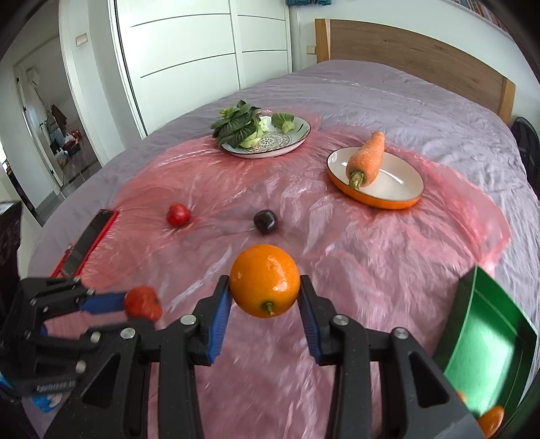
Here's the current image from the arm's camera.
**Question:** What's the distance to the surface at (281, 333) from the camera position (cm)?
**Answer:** 16.5 cm.

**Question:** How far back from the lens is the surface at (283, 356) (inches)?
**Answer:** 5.9 in.

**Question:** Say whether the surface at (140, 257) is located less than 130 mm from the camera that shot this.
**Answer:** No.

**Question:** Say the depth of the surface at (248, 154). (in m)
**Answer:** 0.358 m.

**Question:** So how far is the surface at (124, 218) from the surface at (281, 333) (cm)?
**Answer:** 30.4 cm.

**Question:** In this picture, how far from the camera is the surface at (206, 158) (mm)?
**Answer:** 367 mm.

